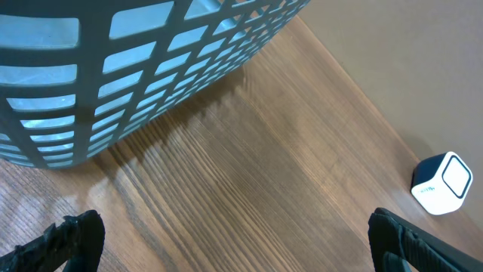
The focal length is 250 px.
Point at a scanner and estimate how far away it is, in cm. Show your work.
Position in the image: (442, 183)
Endpoints: (418, 203), (464, 163)
Apparent size = √((464 − 418)² + (203 − 163)²) = 61 px
Real size ≈ 13.8 cm
Depth = focal length × real size / apparent size = 250 × 13.8 / 61 = 56.6 cm
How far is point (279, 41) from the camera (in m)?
0.546
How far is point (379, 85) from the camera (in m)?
0.632
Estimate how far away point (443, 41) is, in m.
0.517
